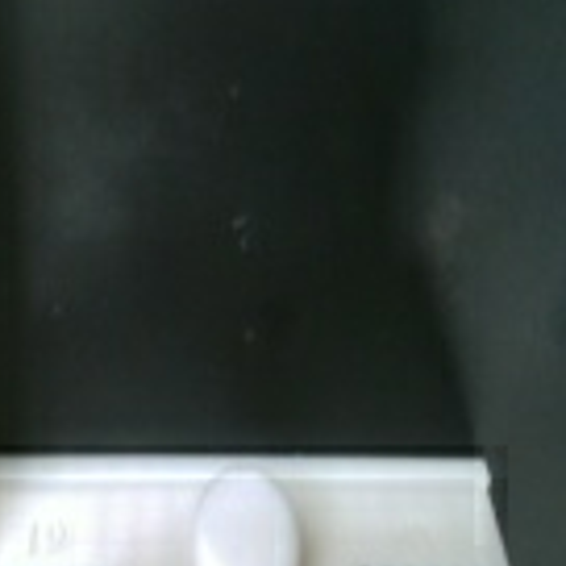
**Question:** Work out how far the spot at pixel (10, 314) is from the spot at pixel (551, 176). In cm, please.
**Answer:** 10.6

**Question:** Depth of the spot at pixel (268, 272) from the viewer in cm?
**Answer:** 13.0

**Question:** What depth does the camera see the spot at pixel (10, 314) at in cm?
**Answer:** 12.7

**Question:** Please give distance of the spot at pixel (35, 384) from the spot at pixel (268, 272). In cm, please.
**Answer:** 5.0

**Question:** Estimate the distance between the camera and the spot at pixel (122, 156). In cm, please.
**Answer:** 11.9

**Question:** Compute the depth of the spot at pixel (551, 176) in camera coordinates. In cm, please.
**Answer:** 13.0

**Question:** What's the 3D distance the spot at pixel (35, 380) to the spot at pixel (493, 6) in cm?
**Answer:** 9.7

